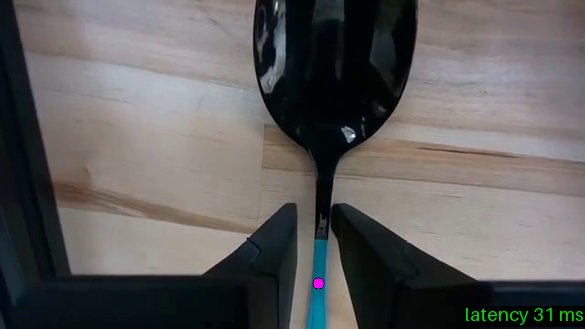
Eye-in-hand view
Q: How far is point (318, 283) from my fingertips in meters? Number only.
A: 0.029
